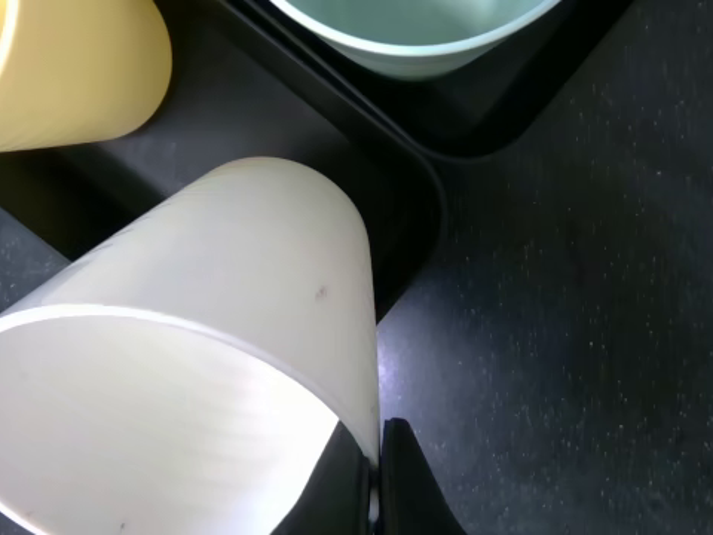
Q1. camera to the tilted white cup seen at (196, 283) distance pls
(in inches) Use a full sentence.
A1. The estimated depth of the tilted white cup seen at (196, 283) from the camera is 3.0 in.

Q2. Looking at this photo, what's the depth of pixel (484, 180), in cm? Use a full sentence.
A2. Pixel (484, 180) has a depth from the camera of 17.7 cm.

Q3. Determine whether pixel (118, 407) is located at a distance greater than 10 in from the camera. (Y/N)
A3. N.

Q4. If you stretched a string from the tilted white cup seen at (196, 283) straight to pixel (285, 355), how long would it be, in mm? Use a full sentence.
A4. Measured point to point, the tilted white cup seen at (196, 283) and pixel (285, 355) are 18 mm apart.

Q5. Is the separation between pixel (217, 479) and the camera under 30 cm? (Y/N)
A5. Y.

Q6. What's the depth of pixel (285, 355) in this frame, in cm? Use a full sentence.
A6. Along the camera's viewing axis, pixel (285, 355) is 7.3 cm out.

